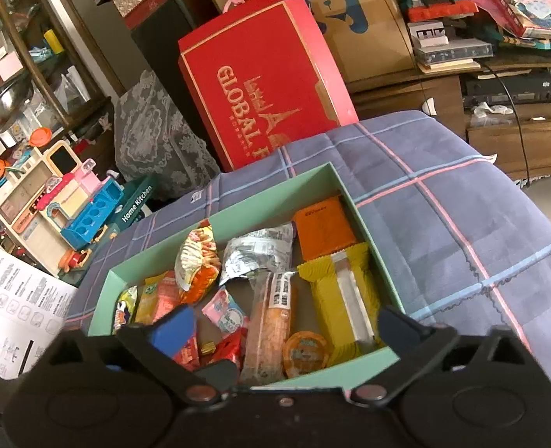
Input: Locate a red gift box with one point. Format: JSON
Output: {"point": [262, 86]}
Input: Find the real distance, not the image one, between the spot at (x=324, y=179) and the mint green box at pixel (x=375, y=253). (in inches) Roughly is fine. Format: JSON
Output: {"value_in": 6}
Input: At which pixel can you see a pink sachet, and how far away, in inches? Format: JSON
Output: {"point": [225, 311], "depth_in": 11}
